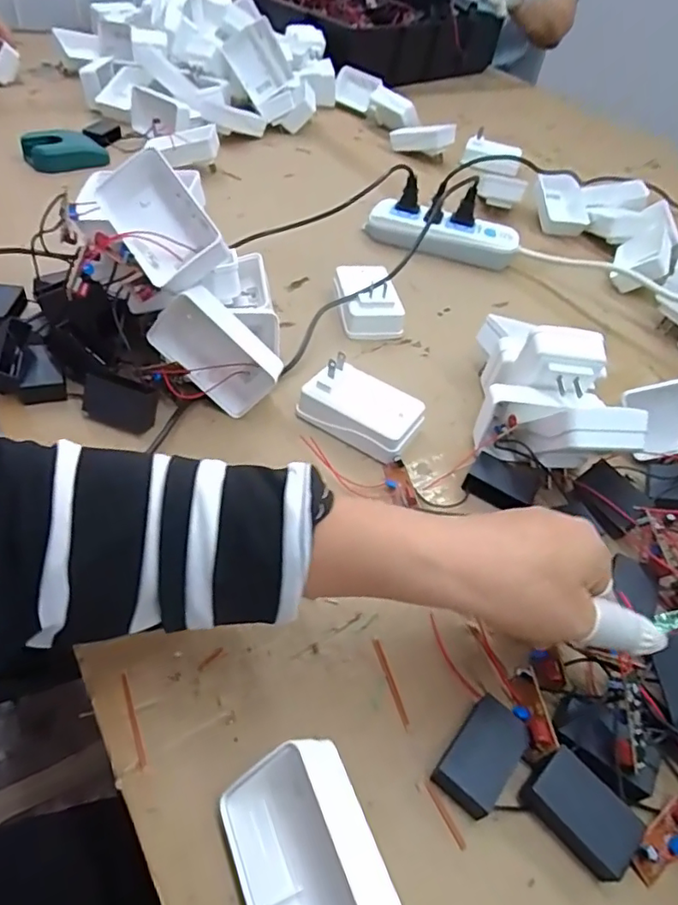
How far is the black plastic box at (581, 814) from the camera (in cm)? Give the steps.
Opposite edges: (535, 769), (631, 861)
Physical size: about 6.3 cm
Size in the image = sqrt((631 - 535)^2 + (861 - 769)^2) = 133 px
Focal length: about 560 px
Distance from the camera = focal length * physical size / size in the image = 560 * 6.3 / 133 = 26.5 cm
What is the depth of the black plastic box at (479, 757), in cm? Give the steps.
Opposite edges: (510, 710), (453, 801)
Physical size: about 5.4 cm
Size in the image = sqrt((510 - 453)^2 + (801 - 710)^2) = 107 px
Distance from the camera = focal length * physical size / size in the image = 560 * 5.4 / 107 = 28.3 cm
